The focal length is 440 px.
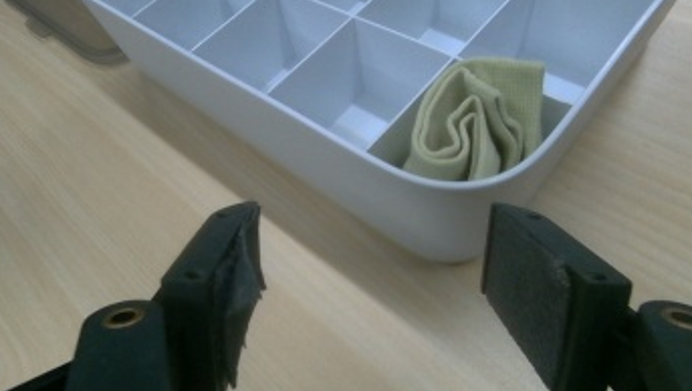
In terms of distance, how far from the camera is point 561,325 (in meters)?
0.073

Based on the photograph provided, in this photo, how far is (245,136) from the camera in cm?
25.5

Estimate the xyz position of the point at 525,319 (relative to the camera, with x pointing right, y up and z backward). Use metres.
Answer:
(0.034, -0.024, -0.085)

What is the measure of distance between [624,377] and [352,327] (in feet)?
0.475

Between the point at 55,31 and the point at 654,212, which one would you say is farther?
the point at 55,31

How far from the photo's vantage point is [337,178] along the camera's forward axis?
0.642 feet

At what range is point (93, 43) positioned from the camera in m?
0.355

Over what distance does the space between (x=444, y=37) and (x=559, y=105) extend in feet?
0.426

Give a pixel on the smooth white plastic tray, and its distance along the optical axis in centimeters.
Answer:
[329,158], 18.1 centimeters

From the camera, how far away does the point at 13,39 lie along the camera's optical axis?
0.381 metres

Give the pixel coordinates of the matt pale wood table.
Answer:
[47,204]

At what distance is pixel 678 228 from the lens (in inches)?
8.06

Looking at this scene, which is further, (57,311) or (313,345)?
(57,311)

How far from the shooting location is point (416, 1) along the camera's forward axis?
270 millimetres

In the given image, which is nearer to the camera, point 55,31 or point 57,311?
point 57,311

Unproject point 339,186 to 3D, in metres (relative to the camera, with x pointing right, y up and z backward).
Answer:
(-0.003, 0.004, -0.204)

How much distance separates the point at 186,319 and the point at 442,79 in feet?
0.474

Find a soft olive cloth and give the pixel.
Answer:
(481, 121)

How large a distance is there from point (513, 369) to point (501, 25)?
0.546 ft

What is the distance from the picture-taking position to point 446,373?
18.7 centimetres
